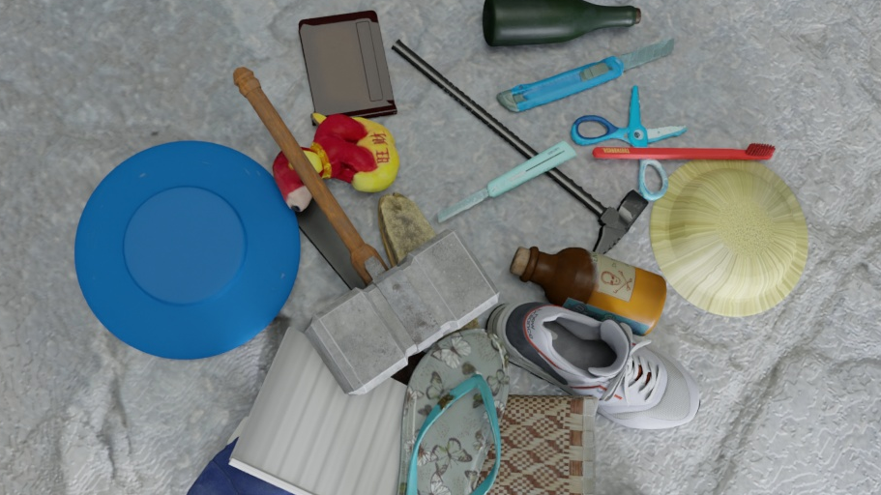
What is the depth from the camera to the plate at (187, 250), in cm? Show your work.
Edge pixels: (74, 249), (300, 249)
Physical size across the view ≈ 22.6 cm
Apparent size = 300 - 74 = 226 px
Focal length ≈ 890 px
Distance = focal length · physical size / apparent size = 890 · 22.6 / 226 = 89.0 cm
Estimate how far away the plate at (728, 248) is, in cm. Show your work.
Edge pixels: (649, 237), (808, 237)
Physical size across the view ≈ 17.3 cm
Apparent size = 808 - 649 = 159 px
Distance = focal length · physical size / apparent size = 890 · 17.3 / 159 = 96.8 cm
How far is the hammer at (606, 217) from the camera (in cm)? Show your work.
Edge pixels: (397, 40), (608, 251)
Physical size across the view ≈ 32.5 cm
Apparent size = √((608 - 397)² + (251 - 40)²) = 298 px
Distance = focal length · physical size / apparent size = 890 · 32.5 / 298 = 97.1 cm
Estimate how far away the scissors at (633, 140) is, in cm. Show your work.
Edge pixels: (574, 121), (664, 194)
Physical size across the view ≈ 12.8 cm
Apparent size = √((664 - 574)² + (194 - 121)²) = 116 px
Distance = focal length · physical size / apparent size = 890 · 12.8 / 116 = 98.2 cm
